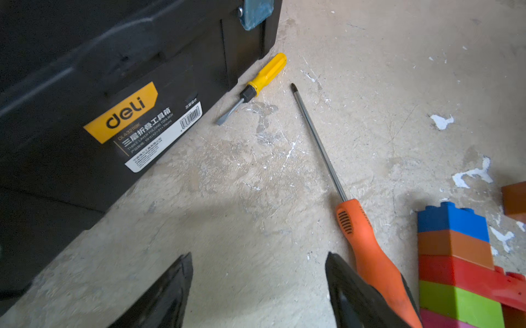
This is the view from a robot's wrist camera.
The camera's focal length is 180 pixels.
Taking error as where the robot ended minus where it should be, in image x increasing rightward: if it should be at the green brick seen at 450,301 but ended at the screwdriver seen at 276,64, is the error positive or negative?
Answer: Negative
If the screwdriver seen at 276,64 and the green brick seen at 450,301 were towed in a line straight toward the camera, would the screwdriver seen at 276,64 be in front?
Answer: No
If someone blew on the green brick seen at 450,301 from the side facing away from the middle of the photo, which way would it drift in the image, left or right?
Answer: Left
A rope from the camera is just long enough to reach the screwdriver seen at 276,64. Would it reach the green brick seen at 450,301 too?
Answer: Yes
